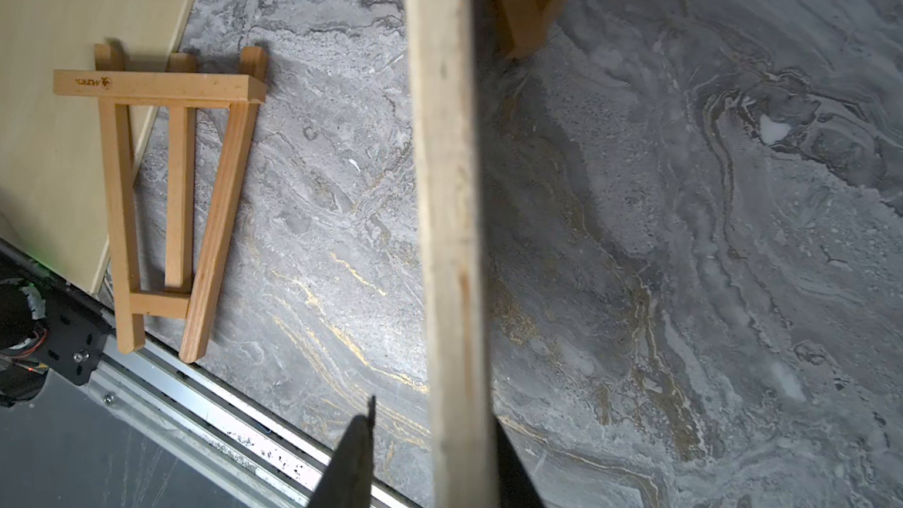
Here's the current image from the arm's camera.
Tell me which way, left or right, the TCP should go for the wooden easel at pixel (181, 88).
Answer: Confirmed: left.
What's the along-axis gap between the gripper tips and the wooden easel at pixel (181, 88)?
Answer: About 29.5 cm along the axis.
